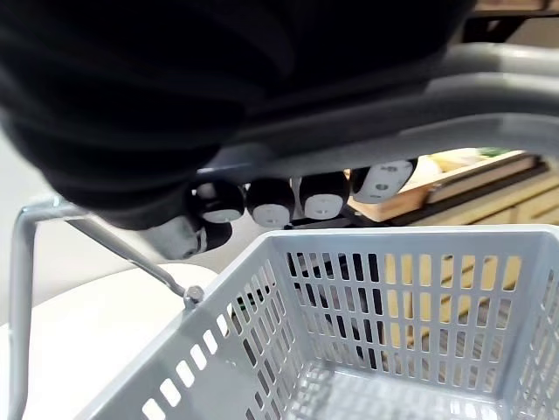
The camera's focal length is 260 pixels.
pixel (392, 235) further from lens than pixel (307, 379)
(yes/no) No
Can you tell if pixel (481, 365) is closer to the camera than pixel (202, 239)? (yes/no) No
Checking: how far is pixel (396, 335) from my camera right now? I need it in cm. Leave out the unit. 29.6
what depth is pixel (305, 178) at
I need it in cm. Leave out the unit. 9.0
